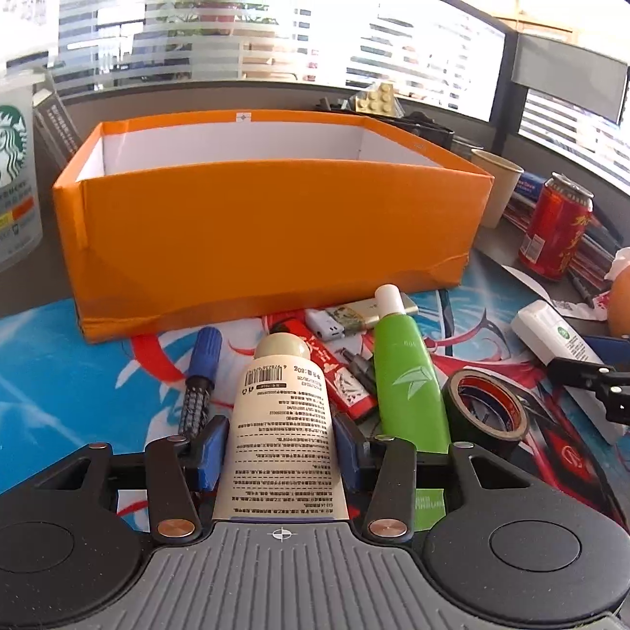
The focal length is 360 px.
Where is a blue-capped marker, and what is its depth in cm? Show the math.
Pixel: (200, 381)
Edge pixels: (185, 380), (214, 384)
Span in the image = √((214 − 185)² + (384 − 380)²) = 29 px
True span ≈ 1.5 cm
Depth = focal length × true span ÷ span in the image = 360 × 1.5 ÷ 29 = 18.6 cm
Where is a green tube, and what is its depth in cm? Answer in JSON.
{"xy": [413, 414], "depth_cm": 15.9}
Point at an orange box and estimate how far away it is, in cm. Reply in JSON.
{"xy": [197, 217], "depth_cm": 17.1}
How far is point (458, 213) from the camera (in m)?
0.226
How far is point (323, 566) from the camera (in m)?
0.051
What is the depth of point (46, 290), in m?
0.242
